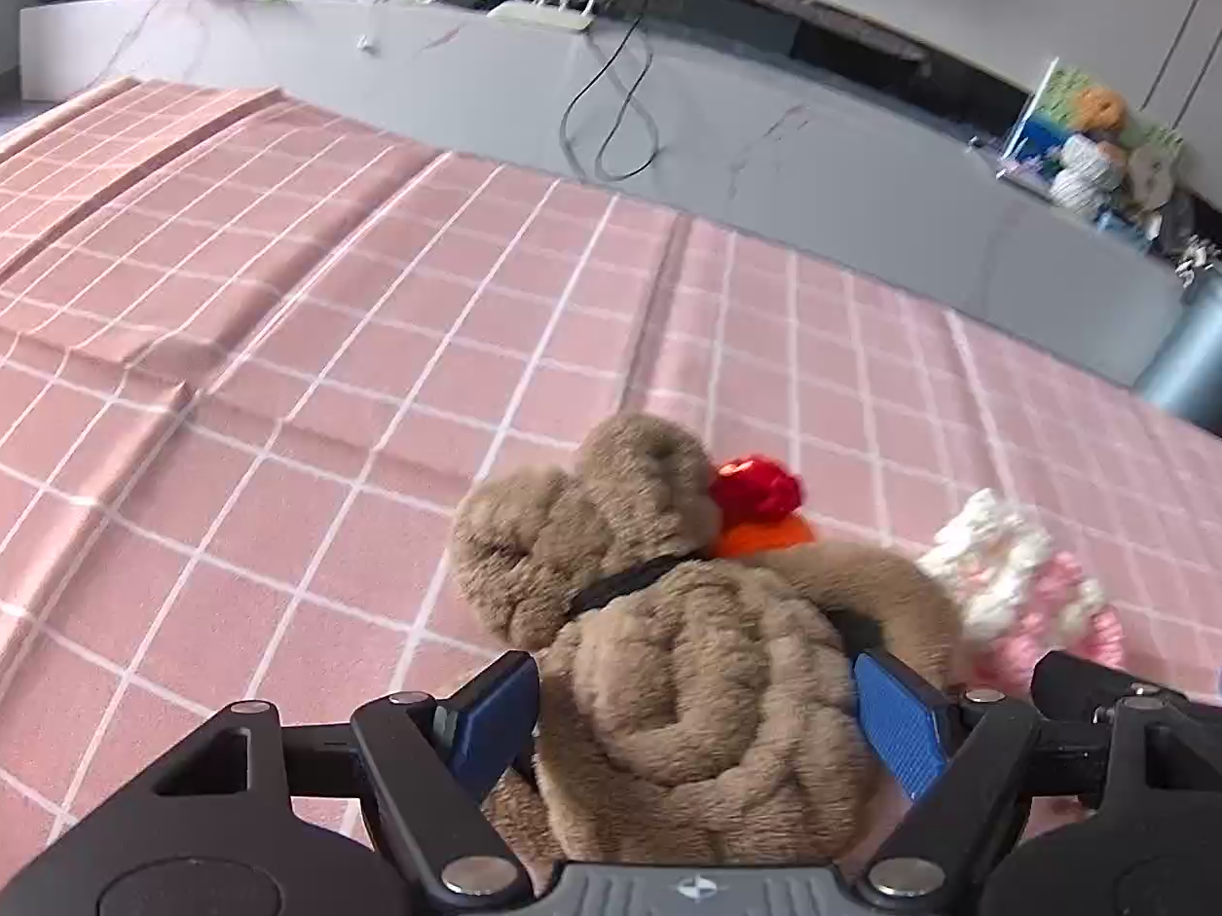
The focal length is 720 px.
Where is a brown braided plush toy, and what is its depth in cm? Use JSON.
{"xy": [692, 670], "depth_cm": 15.3}
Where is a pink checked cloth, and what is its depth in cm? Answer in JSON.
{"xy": [254, 385], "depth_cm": 24.4}
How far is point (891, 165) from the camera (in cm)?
127.1
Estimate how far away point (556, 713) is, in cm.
14.9
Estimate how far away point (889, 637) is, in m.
0.18
